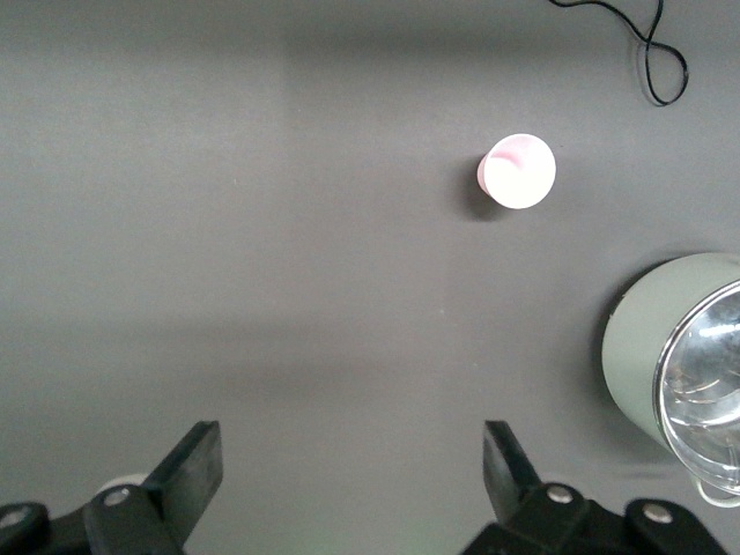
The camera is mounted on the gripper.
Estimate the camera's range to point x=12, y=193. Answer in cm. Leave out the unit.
56.1
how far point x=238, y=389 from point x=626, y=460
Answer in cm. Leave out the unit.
54.6
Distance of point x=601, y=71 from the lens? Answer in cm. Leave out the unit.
52.8
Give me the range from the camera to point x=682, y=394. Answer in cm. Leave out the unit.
56.0
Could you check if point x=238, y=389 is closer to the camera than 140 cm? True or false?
true
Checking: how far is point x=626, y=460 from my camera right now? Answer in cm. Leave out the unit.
61.9
